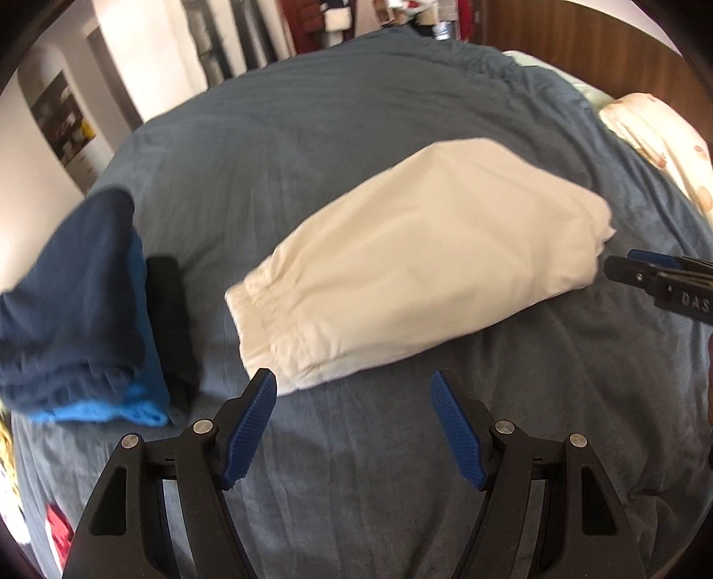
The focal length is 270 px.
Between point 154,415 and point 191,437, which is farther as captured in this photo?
point 154,415

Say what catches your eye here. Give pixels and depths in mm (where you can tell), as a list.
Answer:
- cream pants (419, 263)
- pale patterned pillow (660, 143)
- grey-blue duvet (357, 147): 327 mm
- dark wooden headboard (624, 49)

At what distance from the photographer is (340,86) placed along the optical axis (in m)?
0.492

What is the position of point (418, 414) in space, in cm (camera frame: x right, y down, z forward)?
(4.2, 7.3, 16.6)

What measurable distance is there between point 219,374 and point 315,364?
0.100 meters

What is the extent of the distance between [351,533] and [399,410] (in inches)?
3.62

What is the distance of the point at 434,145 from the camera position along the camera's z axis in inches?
10.99

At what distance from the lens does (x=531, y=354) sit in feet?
0.563

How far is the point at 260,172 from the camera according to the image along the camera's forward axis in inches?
12.92

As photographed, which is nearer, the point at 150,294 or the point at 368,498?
the point at 368,498

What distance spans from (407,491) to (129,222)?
0.277 metres

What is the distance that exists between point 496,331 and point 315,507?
178 millimetres

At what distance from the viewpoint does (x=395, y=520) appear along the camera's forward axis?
13.1cm

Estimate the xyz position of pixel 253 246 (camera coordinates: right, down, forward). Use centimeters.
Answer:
(-10.2, -5.8, 25.9)

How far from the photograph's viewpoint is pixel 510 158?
0.284 m

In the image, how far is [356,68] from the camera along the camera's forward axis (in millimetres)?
577

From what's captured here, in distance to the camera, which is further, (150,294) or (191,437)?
(150,294)

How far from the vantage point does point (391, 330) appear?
16.1 centimetres
